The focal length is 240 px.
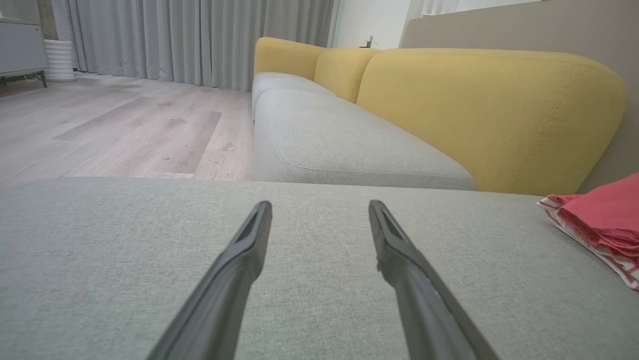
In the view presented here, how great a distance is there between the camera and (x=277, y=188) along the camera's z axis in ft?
1.082

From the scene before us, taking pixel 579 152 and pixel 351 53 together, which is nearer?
pixel 579 152

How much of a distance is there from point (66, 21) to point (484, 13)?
383.0 cm

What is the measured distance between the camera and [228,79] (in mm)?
3124

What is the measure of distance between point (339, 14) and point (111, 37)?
258.6cm

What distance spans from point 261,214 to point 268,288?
101mm

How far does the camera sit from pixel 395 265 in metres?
0.079

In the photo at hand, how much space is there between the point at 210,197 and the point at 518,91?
75.5 centimetres

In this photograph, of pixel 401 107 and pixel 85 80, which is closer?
pixel 401 107

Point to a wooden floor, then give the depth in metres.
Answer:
(125, 130), 1.359 metres

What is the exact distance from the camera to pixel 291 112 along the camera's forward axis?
83.4 cm

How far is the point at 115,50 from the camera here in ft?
8.727

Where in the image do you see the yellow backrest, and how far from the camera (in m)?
(488, 114), 0.672 m

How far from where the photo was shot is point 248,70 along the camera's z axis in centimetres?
313.4

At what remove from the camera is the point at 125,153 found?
111.5 cm

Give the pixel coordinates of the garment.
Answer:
(603, 215)

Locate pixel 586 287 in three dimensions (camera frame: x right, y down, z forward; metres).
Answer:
(0.265, 0.095, 0.226)

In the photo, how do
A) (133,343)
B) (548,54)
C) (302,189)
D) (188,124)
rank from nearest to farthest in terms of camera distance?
(133,343) < (302,189) < (548,54) < (188,124)

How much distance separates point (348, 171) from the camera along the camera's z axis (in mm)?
528

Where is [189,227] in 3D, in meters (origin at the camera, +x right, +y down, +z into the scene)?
(-0.119, 0.033, 0.223)
